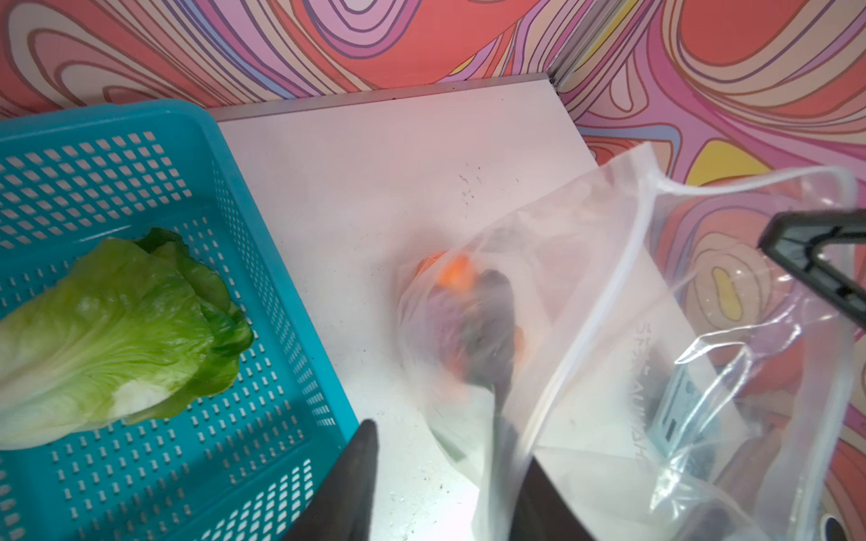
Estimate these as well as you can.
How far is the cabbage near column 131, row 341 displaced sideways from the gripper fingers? 22.4 cm to the left.
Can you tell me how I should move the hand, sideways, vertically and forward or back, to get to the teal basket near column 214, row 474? 20.2 cm to the left / 19.8 cm down / 10.9 cm forward.
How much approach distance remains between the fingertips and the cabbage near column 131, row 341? 11.8 cm.
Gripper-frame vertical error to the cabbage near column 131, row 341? 5.9 cm down.
